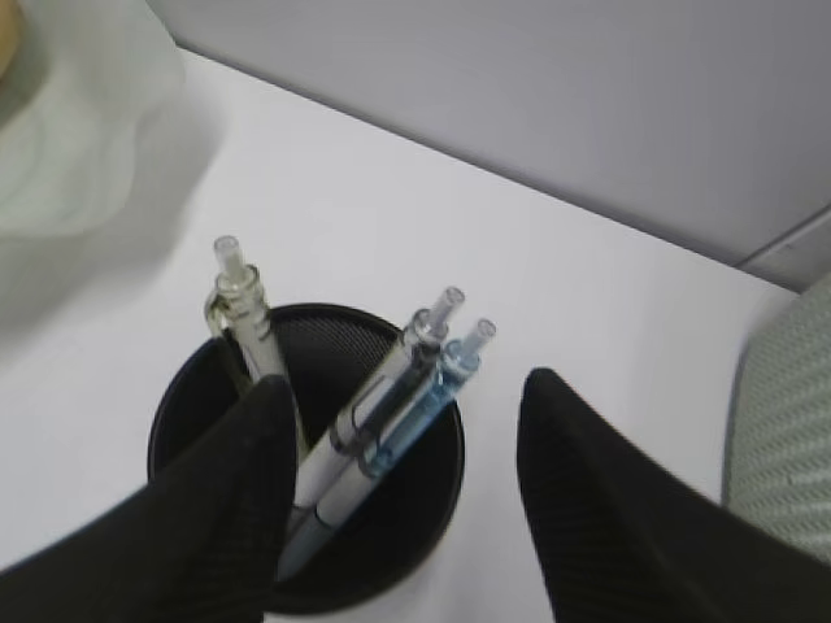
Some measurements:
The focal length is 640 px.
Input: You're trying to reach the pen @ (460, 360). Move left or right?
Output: Right.
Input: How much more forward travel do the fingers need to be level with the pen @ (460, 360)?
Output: 4.6 cm.
